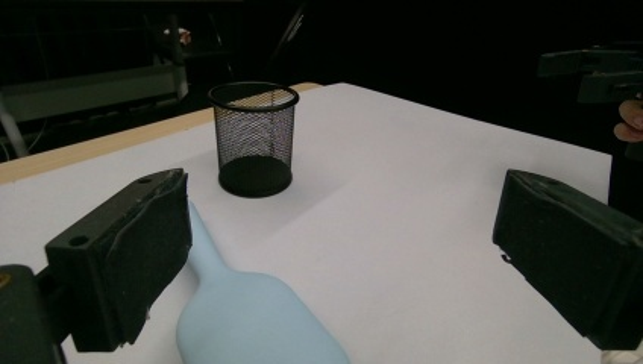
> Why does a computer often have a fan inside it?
A fan moves air over the hot parts to keep them from overheating.
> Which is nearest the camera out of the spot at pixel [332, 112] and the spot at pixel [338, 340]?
Looking at the spot at pixel [332, 112] and the spot at pixel [338, 340], the camera sits closer to the spot at pixel [338, 340].
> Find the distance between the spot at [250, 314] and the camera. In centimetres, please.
The spot at [250, 314] lies at roughly 18.7cm from the camera.
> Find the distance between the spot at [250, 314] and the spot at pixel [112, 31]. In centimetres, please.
Measured point to point, the spot at [250, 314] and the spot at pixel [112, 31] are 194.6cm apart.
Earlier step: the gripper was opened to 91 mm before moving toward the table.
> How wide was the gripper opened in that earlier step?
91 mm
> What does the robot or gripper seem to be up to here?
Possibly picking up the light blue object
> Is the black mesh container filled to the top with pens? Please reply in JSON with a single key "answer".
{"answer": "no"}
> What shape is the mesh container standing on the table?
It is roughly a cylinder with an open, round top.
